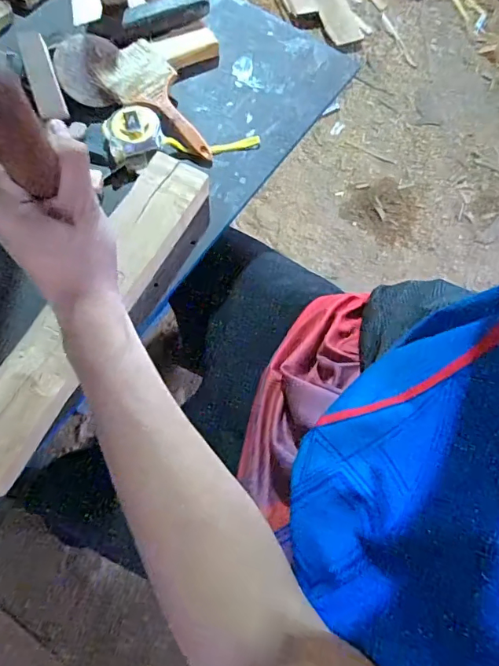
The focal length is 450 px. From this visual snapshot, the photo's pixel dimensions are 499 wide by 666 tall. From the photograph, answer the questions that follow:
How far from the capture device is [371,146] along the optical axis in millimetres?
1540

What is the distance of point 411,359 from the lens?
0.349 m

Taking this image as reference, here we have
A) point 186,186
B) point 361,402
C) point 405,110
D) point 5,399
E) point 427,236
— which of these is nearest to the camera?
point 361,402

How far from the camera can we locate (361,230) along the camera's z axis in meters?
1.410

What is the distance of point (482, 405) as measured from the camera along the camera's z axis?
0.918 ft

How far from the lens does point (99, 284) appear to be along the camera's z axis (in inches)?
11.78

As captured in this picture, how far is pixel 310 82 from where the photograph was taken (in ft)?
2.016

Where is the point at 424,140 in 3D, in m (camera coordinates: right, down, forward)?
(0.629, -0.695, 1.560)

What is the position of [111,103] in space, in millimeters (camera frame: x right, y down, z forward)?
(-178, -298, 561)

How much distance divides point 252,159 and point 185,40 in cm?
20.2

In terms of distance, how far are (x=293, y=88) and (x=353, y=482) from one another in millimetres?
527

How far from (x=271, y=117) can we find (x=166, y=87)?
0.144 m

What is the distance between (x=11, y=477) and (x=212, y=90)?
52.9 cm

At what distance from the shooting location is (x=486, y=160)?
1.524 meters

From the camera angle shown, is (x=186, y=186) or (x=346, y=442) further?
(x=186, y=186)

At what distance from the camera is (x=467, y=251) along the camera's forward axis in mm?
1393

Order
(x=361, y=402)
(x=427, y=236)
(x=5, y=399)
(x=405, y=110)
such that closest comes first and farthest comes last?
1. (x=361, y=402)
2. (x=5, y=399)
3. (x=427, y=236)
4. (x=405, y=110)

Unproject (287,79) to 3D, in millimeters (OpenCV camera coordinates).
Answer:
(53, -361, 611)

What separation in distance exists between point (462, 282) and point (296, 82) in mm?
980

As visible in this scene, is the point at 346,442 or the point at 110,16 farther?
the point at 110,16

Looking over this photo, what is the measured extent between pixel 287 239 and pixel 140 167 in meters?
0.877

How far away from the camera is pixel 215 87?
0.603 m
